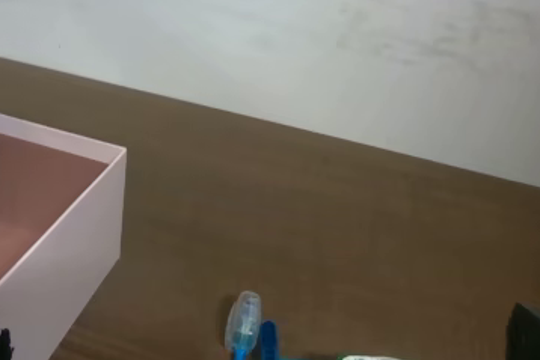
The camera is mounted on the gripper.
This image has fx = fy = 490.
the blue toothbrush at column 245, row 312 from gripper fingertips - 22.5 centimeters
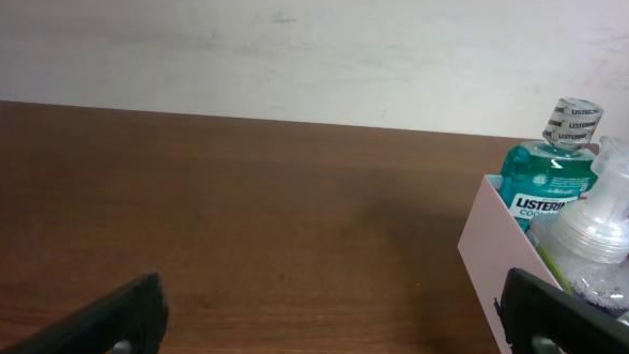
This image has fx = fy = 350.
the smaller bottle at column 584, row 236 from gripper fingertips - 19.5 centimeters
